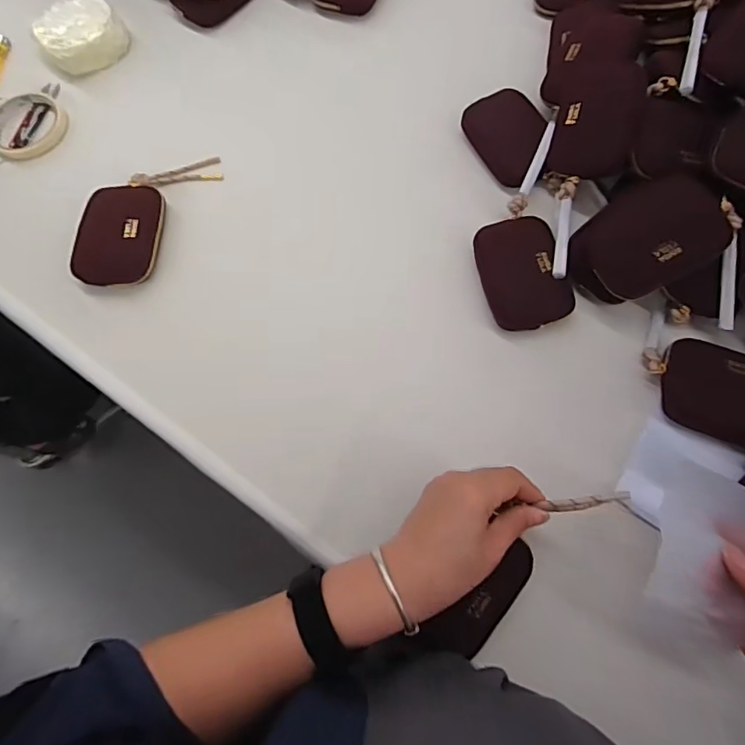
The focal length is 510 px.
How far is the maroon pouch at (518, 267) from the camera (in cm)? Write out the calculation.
Opposite edges: (502, 221), (541, 327)
Real size ≈ 11.4 cm
Size in pixels = √((541 − 502)² + (327 − 221)²) = 113 px
Depth = focal length × real size / size in pixels = 510 × 11.4 / 113 = 51.5 cm
